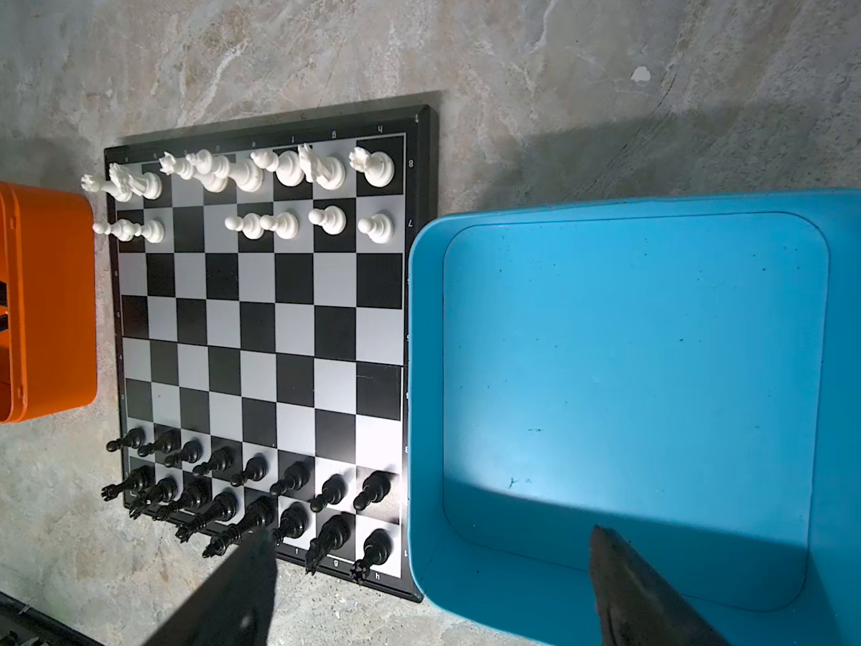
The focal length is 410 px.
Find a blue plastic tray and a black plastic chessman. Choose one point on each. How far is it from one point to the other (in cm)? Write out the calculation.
Blue plastic tray: pixel (657, 355), depth ≈ 21.2 cm
Black plastic chessman: pixel (335, 488), depth ≈ 26.6 cm
Offset across the image ≈ 19.8 cm
Depth offset = 26.6 - 21.2 = 5.4 cm
Straight-line distance = √(offset across the image² + depth offset²) = √(19.8² + 5.4²) = 20.5 cm
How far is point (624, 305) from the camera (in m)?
0.215
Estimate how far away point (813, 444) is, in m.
0.191
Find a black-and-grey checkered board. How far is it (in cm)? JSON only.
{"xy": [262, 330], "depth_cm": 28.5}
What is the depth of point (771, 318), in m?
0.193
